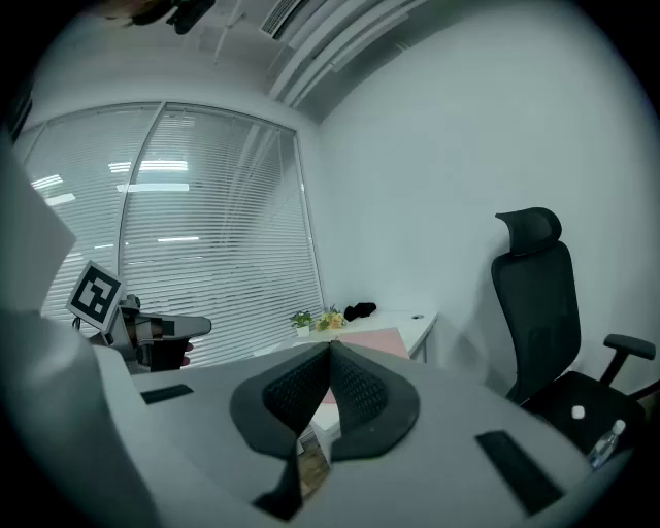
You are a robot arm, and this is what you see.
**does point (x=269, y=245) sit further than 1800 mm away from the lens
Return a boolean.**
False

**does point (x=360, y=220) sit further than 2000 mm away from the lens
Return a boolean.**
False

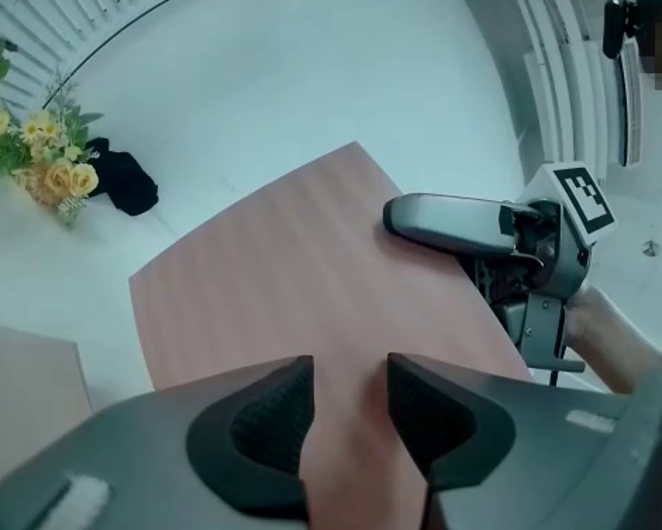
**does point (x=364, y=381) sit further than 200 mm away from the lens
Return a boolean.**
False

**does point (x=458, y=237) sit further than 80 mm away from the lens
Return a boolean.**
True

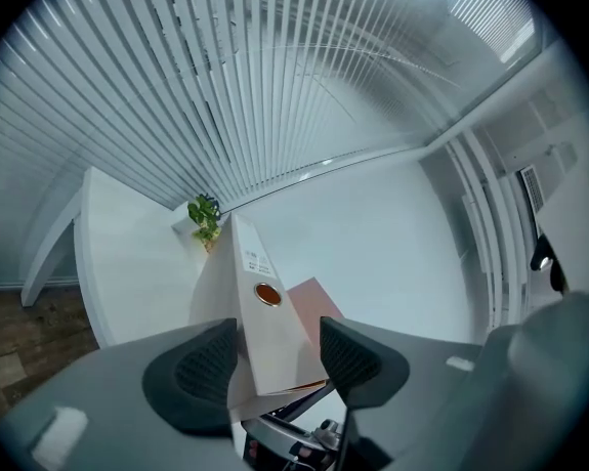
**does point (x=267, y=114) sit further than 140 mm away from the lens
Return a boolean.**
True

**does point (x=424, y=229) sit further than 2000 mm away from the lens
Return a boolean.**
False

